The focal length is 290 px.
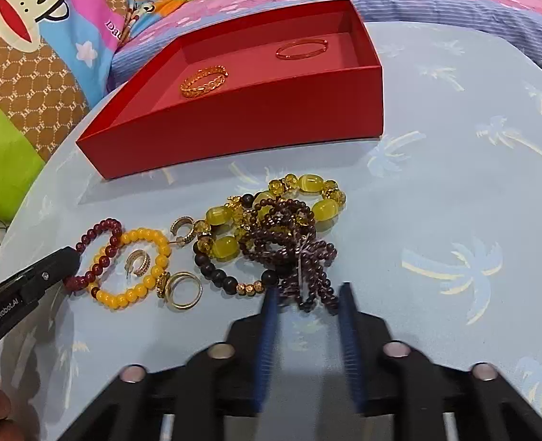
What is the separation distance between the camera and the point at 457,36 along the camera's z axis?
10.22 inches

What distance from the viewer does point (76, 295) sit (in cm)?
17.3

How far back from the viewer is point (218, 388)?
6.6 cm

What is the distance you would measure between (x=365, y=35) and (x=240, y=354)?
0.219 meters

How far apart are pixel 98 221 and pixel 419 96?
0.274m

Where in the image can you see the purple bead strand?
[308, 255]

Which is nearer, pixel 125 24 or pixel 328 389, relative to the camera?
pixel 328 389

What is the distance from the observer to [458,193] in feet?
0.448

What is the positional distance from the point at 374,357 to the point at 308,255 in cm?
6.2

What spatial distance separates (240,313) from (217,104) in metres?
0.121

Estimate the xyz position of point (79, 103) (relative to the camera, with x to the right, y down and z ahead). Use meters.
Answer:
(-0.341, -0.199, 0.407)

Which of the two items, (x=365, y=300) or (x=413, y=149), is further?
(x=413, y=149)

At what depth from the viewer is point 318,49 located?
0.967 ft

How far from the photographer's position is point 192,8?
22.76 inches

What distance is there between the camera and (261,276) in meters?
0.139

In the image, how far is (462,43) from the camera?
9.67 inches

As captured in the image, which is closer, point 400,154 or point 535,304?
point 535,304

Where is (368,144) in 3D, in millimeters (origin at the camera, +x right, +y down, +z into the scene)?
(61, -49, 177)
